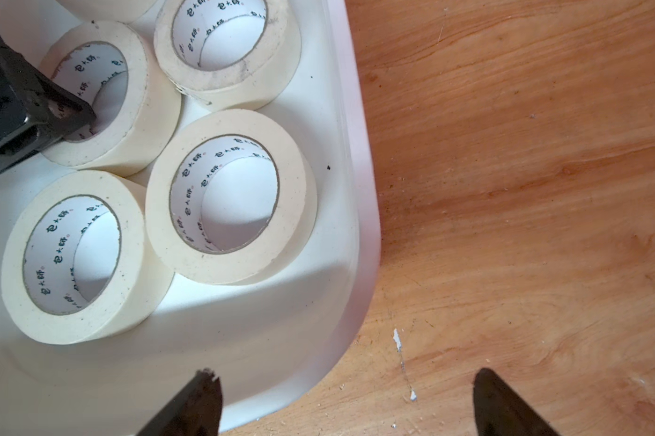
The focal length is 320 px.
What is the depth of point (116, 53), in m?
0.222
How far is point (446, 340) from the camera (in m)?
0.210
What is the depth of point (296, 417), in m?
0.210
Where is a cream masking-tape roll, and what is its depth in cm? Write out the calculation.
Position in the image: (86, 278)
Edge pixels: (52, 183), (105, 336)
Span in the image = √((105 − 52)² + (336 − 183)²) = 162 px
Real span ≈ 10.1 cm
Depth = focal length × real span / span in the image = 320 × 10.1 / 162 = 20.0 cm
